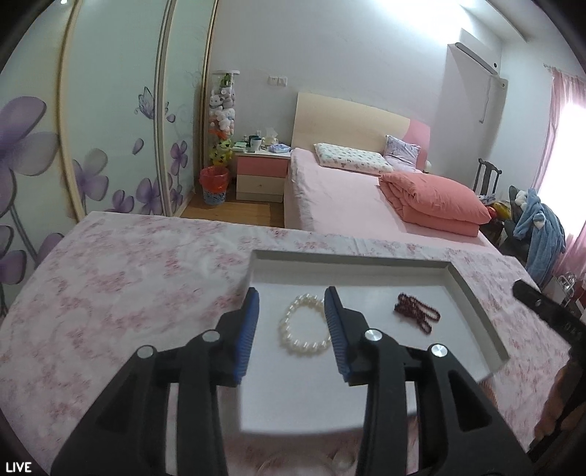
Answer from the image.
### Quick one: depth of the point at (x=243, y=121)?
Approximately 1899 mm.

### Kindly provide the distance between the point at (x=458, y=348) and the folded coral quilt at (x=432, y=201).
1081 mm or so.

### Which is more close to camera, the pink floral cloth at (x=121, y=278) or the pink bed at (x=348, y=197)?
The pink floral cloth, by the look of it.

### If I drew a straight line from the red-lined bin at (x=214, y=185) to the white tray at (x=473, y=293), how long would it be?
Straight line: 1875 mm.

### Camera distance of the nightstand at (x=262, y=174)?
Close to 1871 mm.

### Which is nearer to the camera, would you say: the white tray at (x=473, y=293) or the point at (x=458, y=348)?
Should be the point at (x=458, y=348).

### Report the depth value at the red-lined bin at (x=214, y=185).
Around 1790 mm.

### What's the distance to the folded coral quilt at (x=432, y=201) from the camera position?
Somewhere near 1065 mm.

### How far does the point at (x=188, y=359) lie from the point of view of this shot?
The camera is 61 mm from the point at (x=188, y=359).

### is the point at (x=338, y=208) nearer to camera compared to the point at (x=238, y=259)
No

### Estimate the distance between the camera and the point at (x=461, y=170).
2224 mm, roughly.

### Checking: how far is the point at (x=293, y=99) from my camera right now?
Somewhere near 1809 mm.

